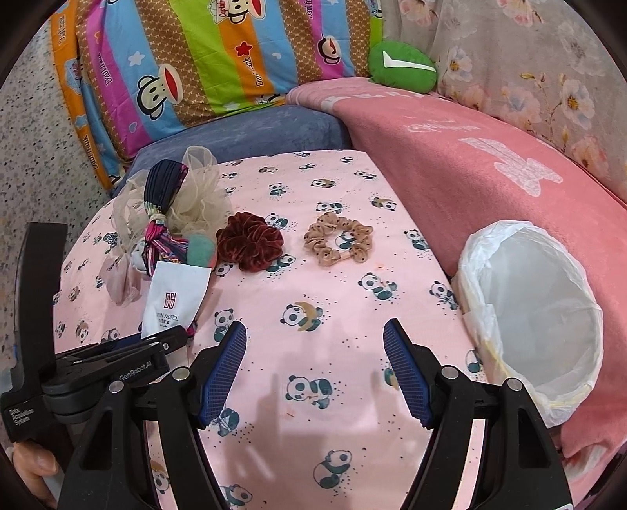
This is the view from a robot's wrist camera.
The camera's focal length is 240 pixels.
how far away is the surface at (495, 173) from the camera in this shot
(Unit: cm) 30.9
quick q: the surface at (163, 283) under 30cm from the cam? Answer yes or no. yes
depth from camera for the surface at (188, 124)
(Unit: cm) 76.3
Quick one: how much further out is the surface at (203, 128) than the surface at (279, 234), in cm? 49.9
Which has the larger depth value, the surface at (481, 340) or the surface at (325, 78)? surface at (325, 78)
Could you tell me how far apart the surface at (325, 78) and the surface at (495, 173) really are, in cm? 94.2
